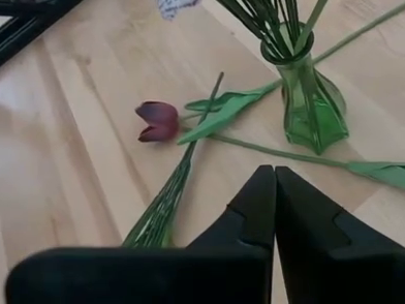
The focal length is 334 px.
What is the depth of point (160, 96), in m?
0.415
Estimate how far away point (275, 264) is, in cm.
27.9
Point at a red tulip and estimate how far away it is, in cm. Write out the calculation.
Position in the image: (158, 120)
Edge pixels: (155, 101), (158, 140)
Span in the image = √((158 − 155)² + (140 − 101)²) = 39 px
True span ≈ 4.4 cm
Distance from the camera = focal length × true span ÷ span in the image = 334 × 4.4 ÷ 39 = 37.7 cm
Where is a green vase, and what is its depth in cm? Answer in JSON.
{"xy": [310, 111], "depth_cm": 27.6}
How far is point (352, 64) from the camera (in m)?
0.342
